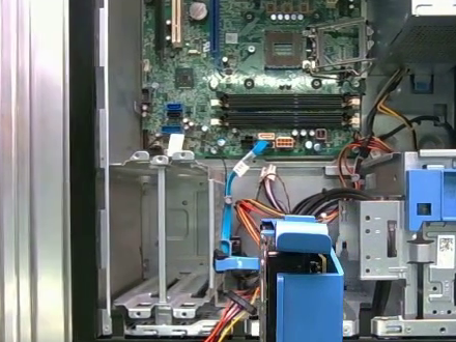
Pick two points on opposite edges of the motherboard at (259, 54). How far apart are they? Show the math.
Actual span ≈ 24.5 cm
Opposite edges: (143, 54), (367, 54)
Span in pixels = 367 − 143 = 224 px
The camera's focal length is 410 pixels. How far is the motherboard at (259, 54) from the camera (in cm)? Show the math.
Distance = focal length × actual span / span in pixels = 410 × 24.5 / 224 = 44.8 cm
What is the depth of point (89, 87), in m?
0.30
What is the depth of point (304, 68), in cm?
45.3
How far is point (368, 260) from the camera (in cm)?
31.2
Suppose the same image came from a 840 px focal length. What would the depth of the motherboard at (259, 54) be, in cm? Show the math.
Distance = focal length × actual span / span in pixels = 840 × 24.5 / 224 = 91.9 cm
